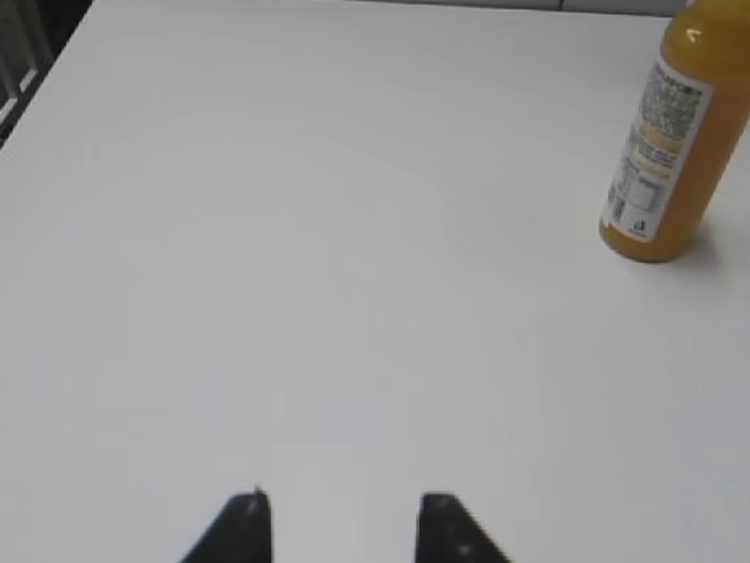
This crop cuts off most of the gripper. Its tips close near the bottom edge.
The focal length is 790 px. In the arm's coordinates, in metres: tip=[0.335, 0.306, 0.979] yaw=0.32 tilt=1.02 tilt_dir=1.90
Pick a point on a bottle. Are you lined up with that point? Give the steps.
Bottle: pixel (720, 44)
Going straight down, the gripper lands: below the picture
Offset right in the picture ~ 0.177 m
Offset up in the picture ~ 0.293 m
Picture right, in the arm's axes = (cos(yaw), sin(yaw)) = (cos(0.32), sin(0.32)) = (0.949, 0.315)
Picture up, in the arm's axes = (-sin(yaw), cos(yaw)) = (-0.315, 0.949)
Move = offset right * picture right + offset up * picture up = 0.177 * (0.949, 0.315) + 0.293 * (-0.315, 0.949) = (0.076, 0.334) m
Goal = tip + move = (0.335, 0.306) + (0.076, 0.334) = (0.411, 0.640) m
Length of the move = sqrt(0.076**2 + 0.334**2) = 0.343 m
Lined up (within 0.02 m)? 0.343 >= 0.02, so no
